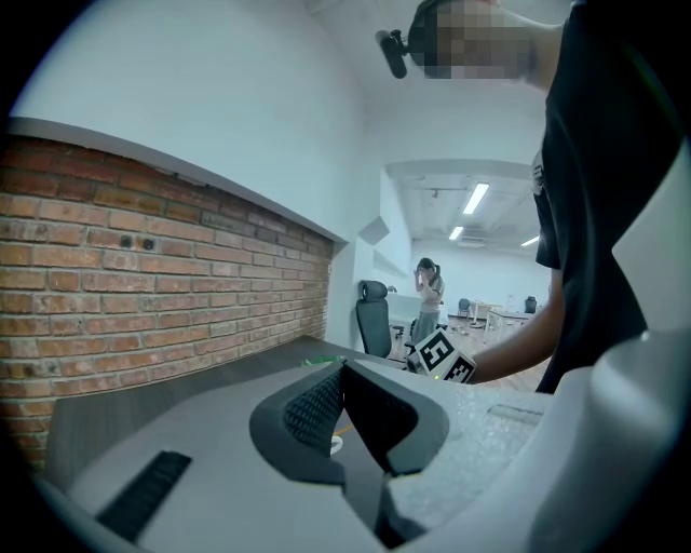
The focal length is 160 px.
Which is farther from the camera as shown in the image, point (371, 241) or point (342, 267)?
point (371, 241)

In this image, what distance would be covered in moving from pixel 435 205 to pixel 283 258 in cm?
400.8

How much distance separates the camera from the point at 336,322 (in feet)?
3.851

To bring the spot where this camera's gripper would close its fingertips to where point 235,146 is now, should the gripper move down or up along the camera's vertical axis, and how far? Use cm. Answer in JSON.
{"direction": "up", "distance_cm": 45.7}

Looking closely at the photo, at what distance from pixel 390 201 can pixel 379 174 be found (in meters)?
0.304

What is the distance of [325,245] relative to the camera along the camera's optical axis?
1.122m

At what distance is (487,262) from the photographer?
426.7 centimetres

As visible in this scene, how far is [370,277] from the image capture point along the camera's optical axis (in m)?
1.434

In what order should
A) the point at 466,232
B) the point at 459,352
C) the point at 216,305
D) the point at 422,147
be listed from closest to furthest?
the point at 459,352, the point at 216,305, the point at 422,147, the point at 466,232

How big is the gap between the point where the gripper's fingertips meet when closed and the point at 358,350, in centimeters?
132.7

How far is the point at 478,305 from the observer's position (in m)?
4.210

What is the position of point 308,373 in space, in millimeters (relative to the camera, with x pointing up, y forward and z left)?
(-60, 90, 22)

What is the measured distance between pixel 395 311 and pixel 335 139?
1828 mm

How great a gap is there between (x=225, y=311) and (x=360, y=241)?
0.958 metres

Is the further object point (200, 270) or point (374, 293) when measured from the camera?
point (374, 293)

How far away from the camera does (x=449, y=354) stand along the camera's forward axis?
8.23 inches

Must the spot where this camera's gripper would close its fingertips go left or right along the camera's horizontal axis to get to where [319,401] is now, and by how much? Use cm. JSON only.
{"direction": "left", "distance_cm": 2.2}

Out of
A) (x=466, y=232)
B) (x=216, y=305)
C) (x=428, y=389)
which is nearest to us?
(x=428, y=389)

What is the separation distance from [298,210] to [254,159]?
0.906ft

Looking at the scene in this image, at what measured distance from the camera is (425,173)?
1.188 m

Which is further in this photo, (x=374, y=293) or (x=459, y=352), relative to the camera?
(x=374, y=293)

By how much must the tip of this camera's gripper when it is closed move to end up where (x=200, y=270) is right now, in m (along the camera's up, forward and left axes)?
(0.072, 0.339, 0.501)

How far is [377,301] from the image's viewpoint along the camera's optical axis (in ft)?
4.091

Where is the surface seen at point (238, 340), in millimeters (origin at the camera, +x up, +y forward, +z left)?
(-272, 588, 449)

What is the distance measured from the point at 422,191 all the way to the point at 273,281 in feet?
11.632

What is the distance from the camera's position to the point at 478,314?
4.230 meters

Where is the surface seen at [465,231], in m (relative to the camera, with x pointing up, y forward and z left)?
(1.383, 4.296, -3.757)
